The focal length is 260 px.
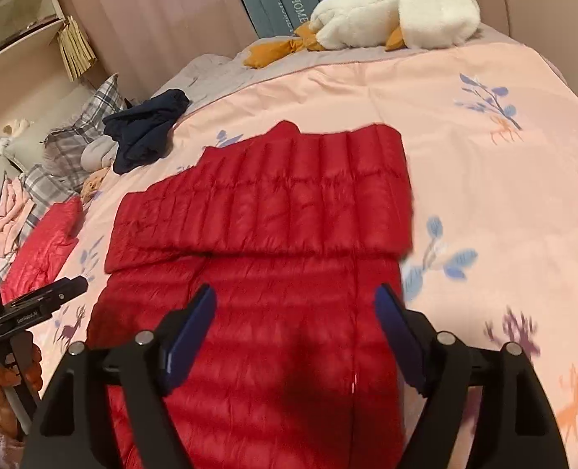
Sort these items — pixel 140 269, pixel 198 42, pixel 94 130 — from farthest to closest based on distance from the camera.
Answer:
1. pixel 198 42
2. pixel 94 130
3. pixel 140 269

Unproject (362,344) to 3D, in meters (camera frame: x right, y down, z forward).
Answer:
(0.052, 0.079, 0.167)

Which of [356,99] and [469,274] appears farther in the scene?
[356,99]

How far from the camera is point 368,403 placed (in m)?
0.141

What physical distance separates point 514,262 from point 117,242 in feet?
1.739

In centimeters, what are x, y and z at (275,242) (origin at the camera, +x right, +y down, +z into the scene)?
(-1.2, 0.7, 23.9)

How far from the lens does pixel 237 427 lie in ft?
0.494

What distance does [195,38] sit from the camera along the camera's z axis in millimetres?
1027

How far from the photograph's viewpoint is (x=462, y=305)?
6.75 inches

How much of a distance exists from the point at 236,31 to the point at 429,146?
1222 mm

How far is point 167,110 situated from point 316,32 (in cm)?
49.8

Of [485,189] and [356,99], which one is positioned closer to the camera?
[485,189]

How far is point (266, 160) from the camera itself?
11.31 inches

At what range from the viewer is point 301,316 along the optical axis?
0.197 meters

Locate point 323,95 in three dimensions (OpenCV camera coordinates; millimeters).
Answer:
(75, -302, 498)

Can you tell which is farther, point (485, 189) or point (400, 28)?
point (400, 28)

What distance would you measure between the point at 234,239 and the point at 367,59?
19.76 inches

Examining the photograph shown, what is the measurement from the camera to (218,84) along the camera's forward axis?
77.7cm

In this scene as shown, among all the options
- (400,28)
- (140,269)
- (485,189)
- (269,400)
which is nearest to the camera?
(269,400)

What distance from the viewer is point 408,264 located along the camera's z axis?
21.6 cm

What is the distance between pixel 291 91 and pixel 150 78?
4.115 ft

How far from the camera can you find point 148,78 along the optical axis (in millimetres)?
1191

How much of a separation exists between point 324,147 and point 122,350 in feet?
0.862
